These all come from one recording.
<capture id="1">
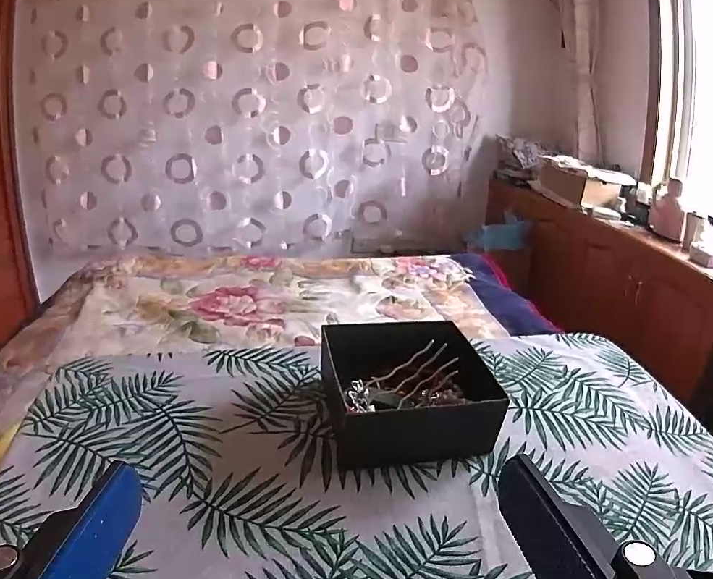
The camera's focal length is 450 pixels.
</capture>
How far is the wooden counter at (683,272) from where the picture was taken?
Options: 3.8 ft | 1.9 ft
3.8 ft

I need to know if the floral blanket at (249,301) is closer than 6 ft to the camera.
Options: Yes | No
Yes

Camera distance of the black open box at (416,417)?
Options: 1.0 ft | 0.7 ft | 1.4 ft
1.0 ft

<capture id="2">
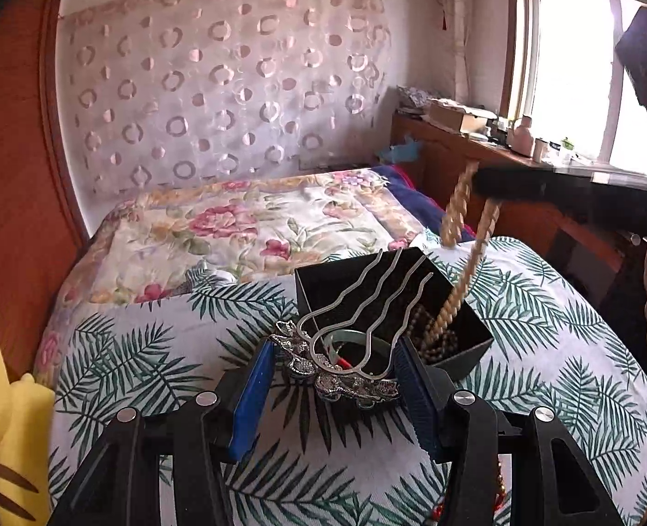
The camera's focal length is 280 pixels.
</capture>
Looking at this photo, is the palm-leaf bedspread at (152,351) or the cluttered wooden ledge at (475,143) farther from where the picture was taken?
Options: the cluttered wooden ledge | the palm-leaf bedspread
the cluttered wooden ledge

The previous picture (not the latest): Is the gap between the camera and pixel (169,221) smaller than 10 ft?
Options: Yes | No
Yes

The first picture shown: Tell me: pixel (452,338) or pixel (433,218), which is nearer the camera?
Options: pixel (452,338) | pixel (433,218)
pixel (452,338)

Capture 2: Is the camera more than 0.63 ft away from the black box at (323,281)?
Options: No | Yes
Yes

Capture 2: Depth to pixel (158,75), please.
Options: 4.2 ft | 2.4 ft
4.2 ft

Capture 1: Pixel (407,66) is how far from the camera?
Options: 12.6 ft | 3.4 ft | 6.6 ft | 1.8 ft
6.6 ft

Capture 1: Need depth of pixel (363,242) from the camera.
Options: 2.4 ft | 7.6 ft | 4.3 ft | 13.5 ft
7.6 ft

